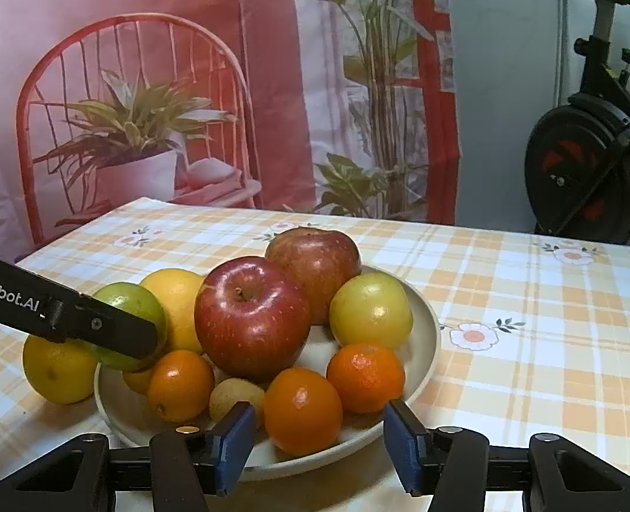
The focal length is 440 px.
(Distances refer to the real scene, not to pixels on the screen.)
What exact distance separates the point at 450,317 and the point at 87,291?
1.061 feet

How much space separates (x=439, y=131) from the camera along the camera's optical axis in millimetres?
961

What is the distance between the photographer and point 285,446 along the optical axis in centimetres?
17.7

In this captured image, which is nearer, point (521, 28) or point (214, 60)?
point (214, 60)

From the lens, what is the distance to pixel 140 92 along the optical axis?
655 mm

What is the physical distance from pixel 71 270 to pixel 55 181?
0.289 m

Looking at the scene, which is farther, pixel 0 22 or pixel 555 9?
pixel 555 9

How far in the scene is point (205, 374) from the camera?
20.9 centimetres

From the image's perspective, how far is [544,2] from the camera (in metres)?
1.236

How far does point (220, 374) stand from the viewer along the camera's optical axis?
9.21 inches

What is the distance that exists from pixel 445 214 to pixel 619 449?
0.935m

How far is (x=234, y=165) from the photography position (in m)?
0.786

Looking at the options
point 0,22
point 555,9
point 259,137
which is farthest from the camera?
point 555,9

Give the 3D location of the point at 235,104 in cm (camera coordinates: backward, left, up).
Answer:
(-74.4, 14.0, 27.1)

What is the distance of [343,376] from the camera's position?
0.200 metres

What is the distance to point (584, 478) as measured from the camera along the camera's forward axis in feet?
0.222

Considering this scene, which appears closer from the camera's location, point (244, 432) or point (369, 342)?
point (244, 432)

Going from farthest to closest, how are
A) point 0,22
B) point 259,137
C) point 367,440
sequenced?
1. point 259,137
2. point 0,22
3. point 367,440

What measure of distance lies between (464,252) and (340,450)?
0.260 metres

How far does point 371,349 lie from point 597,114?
1168 mm

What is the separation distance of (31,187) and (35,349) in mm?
530

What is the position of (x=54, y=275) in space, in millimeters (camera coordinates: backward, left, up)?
(-434, 292, -14)

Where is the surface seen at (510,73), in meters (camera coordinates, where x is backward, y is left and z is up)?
(-1.327, -0.666, 0.649)
